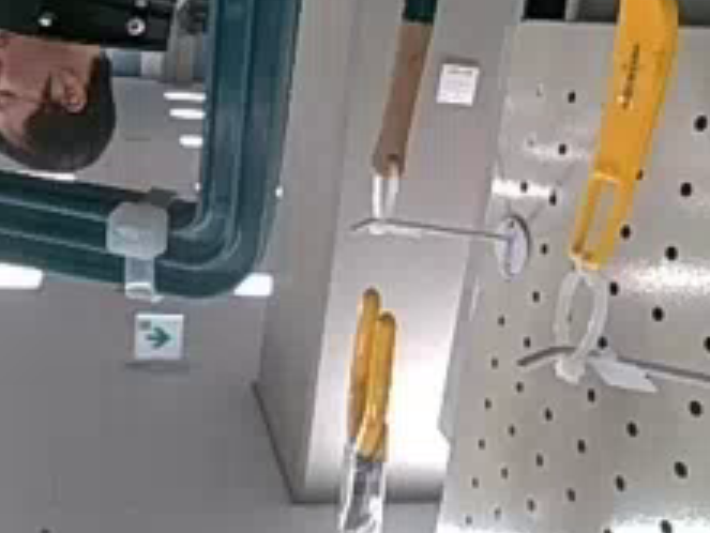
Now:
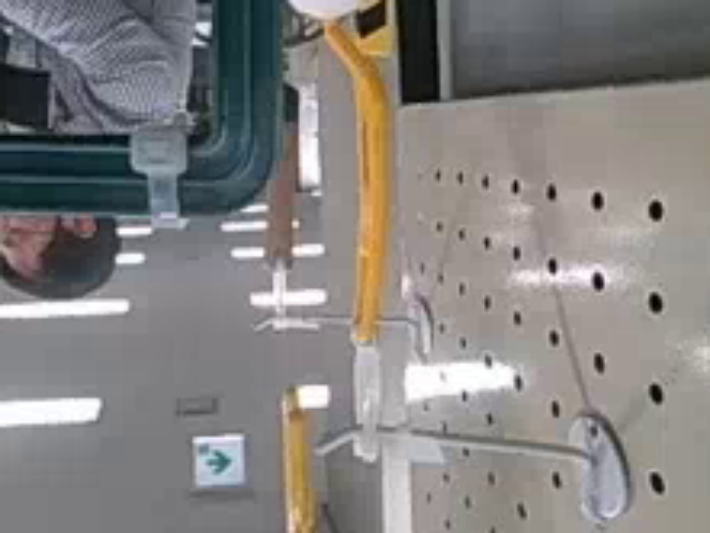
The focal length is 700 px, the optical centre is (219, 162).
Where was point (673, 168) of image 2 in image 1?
out of view
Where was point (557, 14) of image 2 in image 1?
out of view
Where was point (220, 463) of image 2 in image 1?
[159, 339]
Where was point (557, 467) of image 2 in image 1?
[700, 395]
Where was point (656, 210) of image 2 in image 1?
out of view
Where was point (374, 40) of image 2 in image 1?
out of view
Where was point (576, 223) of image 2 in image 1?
out of view
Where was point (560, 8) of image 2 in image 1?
out of view
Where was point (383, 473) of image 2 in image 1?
[320, 362]
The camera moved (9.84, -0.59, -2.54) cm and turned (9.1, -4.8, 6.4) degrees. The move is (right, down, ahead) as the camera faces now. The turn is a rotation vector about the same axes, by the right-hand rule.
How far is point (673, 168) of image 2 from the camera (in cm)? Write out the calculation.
In image 1: out of view, so can't triangulate
Depth ≈ 20.8 cm
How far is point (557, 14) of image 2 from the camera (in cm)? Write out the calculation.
In image 1: out of view, so can't triangulate
Depth ≈ 31.6 cm
